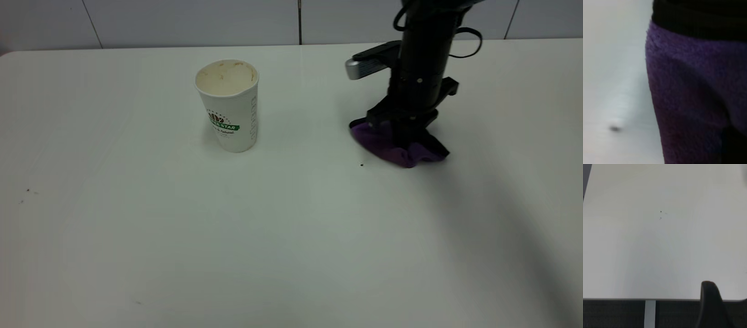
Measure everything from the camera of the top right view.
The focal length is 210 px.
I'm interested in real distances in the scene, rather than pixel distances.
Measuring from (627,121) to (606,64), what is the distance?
0.128 ft

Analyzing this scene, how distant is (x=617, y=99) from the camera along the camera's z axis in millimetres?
127

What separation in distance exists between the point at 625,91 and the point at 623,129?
0.088 feet

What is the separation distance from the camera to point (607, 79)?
12.3cm

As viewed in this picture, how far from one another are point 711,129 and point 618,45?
0.237 feet

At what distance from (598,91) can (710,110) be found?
0.224 ft

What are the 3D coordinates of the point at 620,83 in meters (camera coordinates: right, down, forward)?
(-0.027, 0.001, 0.124)

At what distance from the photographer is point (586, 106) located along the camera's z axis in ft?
0.420

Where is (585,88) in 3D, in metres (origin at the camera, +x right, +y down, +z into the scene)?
(-0.048, 0.004, 0.125)

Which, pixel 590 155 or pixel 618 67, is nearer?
pixel 618 67

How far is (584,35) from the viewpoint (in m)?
0.112

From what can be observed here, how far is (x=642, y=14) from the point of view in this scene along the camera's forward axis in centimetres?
10.9

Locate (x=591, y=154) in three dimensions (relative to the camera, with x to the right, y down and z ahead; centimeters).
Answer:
(-5.0, 4.9, 14.0)

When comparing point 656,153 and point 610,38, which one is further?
point 656,153

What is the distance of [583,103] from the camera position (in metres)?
0.128

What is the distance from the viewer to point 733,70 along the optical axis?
11.5 cm

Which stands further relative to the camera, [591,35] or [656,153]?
[656,153]

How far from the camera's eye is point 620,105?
12.8cm

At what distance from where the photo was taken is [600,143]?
5.40 inches
